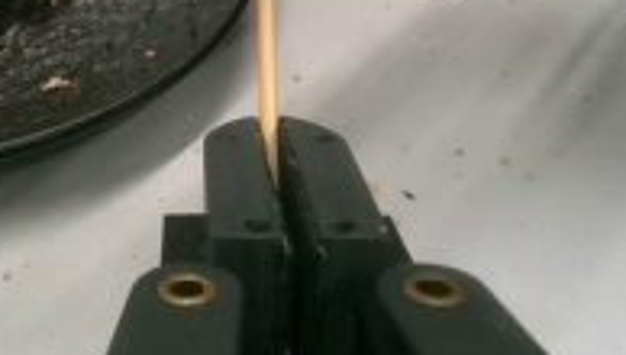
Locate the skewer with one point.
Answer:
(262, 43)

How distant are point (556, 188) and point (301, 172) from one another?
135mm

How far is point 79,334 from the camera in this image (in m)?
0.149

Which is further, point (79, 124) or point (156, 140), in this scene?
point (156, 140)

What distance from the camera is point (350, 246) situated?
77mm

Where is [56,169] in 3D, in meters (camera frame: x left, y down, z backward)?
(0.067, -0.002, -0.174)

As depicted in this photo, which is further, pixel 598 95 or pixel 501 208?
pixel 598 95

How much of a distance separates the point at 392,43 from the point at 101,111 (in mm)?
110

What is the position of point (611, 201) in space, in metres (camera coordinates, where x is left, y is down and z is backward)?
(-0.079, 0.006, -0.206)

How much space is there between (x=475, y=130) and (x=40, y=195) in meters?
0.125

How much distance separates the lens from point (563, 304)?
180mm

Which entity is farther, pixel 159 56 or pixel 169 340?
pixel 159 56

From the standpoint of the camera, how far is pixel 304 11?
238 mm

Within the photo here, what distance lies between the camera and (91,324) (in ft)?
0.495

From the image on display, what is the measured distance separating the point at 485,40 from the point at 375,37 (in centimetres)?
3.8

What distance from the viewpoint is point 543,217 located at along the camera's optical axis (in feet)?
0.646

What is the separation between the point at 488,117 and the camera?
8.62 inches

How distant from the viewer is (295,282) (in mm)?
83
